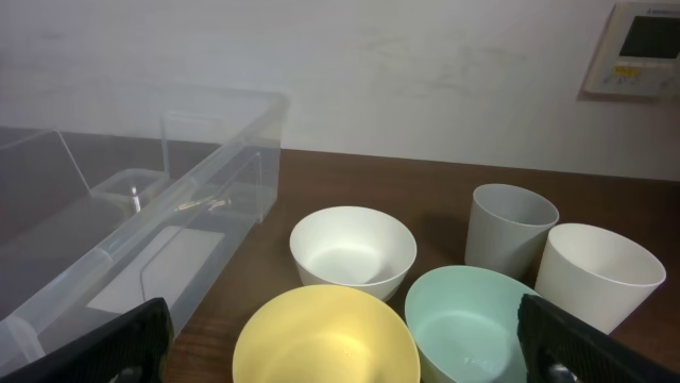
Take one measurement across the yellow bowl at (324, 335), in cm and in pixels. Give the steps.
Actual span ≈ 11.6 cm
Edges: (240, 334), (409, 334)
Span in pixels = 409 - 240 = 169 px
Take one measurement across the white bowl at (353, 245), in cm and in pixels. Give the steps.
Actual span ≈ 11.6 cm
Edges: (290, 237), (412, 261)
Span in pixels = √((412 - 290)² + (261 - 237)²) = 124 px
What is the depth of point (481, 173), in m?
0.581
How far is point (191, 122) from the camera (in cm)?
46.4
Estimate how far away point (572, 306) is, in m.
0.266
